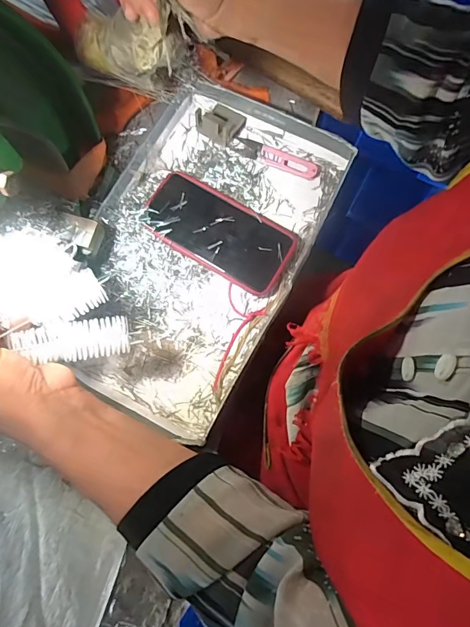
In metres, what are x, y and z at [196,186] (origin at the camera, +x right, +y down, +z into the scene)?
(-0.042, -0.137, 0.446)

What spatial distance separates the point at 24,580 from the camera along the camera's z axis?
37.7cm

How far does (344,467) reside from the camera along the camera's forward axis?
222mm

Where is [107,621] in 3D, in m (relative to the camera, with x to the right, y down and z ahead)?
(-0.114, 0.275, 0.368)

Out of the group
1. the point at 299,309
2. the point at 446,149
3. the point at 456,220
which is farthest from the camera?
the point at 299,309

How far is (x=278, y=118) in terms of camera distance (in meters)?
0.463

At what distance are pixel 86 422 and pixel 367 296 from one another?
215 mm

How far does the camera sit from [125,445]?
0.939ft

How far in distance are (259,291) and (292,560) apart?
247 mm

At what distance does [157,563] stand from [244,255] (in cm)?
28.2

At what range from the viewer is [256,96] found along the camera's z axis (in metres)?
0.501

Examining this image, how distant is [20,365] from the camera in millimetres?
284

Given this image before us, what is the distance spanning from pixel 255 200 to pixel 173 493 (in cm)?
31.2

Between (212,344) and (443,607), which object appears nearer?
(443,607)

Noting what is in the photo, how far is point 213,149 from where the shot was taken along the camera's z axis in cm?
47.8

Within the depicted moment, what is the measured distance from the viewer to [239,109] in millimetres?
478

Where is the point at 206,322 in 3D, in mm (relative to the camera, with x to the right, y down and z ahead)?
(-30, 9, 428)

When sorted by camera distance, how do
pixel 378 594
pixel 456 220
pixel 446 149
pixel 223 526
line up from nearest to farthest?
pixel 378 594 → pixel 456 220 → pixel 223 526 → pixel 446 149

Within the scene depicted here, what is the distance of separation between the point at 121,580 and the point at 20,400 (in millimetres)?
215

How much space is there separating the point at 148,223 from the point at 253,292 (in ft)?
0.436

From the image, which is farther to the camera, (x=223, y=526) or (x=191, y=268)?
(x=191, y=268)

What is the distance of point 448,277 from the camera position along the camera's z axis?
207mm

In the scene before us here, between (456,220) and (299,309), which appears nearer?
(456,220)
